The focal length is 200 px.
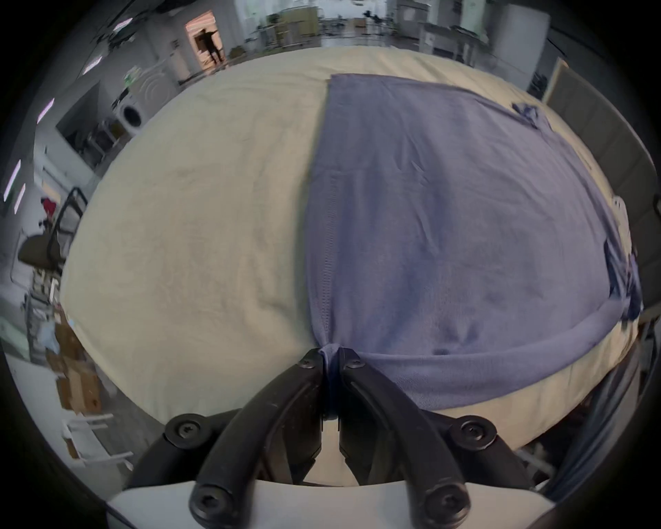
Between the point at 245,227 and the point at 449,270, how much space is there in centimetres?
16.9

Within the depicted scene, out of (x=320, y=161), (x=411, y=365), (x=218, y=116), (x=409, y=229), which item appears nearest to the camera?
(x=411, y=365)

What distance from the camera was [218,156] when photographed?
0.191m

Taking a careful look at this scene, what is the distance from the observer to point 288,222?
0.155 metres

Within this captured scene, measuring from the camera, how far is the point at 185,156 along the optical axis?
0.209 m

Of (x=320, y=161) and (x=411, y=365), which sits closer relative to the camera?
(x=411, y=365)

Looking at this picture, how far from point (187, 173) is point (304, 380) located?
266 millimetres

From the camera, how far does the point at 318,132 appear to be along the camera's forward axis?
0.615 ft

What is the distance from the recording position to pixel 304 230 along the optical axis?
0.499 ft

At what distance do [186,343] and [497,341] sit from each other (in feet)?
0.875

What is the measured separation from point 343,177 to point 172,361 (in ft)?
0.745

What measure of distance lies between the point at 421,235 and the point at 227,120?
1.076ft

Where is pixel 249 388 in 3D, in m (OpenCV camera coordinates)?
(-0.061, 0.093, 0.120)

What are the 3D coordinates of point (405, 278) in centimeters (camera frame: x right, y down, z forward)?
(5.5, 1.0, 13.7)

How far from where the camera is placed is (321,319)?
129 millimetres

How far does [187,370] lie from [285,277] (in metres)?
0.123

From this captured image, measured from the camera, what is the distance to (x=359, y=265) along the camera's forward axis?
5.44 inches

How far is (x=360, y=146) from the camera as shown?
0.171 meters

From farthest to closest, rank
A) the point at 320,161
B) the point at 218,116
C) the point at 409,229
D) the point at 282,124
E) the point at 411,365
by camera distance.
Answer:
1. the point at 218,116
2. the point at 282,124
3. the point at 320,161
4. the point at 409,229
5. the point at 411,365

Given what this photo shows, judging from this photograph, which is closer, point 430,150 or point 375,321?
point 375,321

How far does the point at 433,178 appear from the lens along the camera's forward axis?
15.7 cm

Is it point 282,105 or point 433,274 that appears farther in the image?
point 282,105

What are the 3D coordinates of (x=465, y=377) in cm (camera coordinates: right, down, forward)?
(10.5, 8.7, 11.3)
